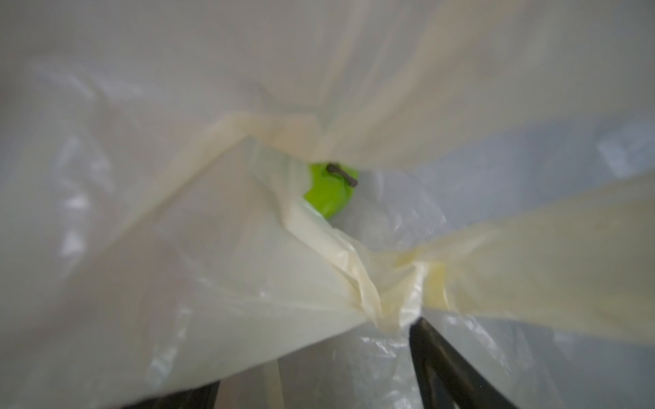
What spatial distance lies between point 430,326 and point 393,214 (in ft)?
0.333

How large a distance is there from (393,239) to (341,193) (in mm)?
50

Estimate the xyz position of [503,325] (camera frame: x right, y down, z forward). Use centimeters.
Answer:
(11.6, 7.4, 14.4)

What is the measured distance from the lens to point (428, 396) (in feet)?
0.264

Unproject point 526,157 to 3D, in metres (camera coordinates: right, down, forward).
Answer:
(0.185, -0.035, 0.204)

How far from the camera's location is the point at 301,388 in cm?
12.9

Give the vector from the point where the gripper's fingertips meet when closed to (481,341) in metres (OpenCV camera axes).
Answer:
(0.100, 0.030, 0.046)

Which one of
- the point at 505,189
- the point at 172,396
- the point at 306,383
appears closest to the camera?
the point at 172,396

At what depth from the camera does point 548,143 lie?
213 mm

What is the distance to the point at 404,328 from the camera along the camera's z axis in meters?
0.139

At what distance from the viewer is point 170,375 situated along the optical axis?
121 mm

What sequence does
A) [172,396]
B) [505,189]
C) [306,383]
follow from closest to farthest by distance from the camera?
[172,396], [306,383], [505,189]

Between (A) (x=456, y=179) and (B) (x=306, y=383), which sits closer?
(B) (x=306, y=383)

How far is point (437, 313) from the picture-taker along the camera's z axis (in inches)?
5.80

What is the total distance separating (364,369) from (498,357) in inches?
3.19

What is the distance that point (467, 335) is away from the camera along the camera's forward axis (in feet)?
0.465

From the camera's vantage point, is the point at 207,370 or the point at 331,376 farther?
the point at 331,376

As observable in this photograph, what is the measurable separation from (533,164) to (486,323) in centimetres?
14.3

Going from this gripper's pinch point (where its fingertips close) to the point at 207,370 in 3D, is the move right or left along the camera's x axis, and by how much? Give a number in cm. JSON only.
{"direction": "left", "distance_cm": 3.9}

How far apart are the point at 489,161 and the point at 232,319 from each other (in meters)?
0.234

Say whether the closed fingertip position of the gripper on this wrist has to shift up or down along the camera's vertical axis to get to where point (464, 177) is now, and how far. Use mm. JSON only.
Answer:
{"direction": "up", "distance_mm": 69}

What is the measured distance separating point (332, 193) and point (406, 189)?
0.069 meters

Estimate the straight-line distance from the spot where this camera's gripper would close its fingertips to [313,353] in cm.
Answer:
5.4

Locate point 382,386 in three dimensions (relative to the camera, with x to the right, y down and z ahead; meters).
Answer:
(0.036, 0.099, 0.130)

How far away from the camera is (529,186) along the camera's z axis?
191mm

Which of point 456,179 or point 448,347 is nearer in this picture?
point 448,347

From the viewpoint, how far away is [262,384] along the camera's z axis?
0.128 metres
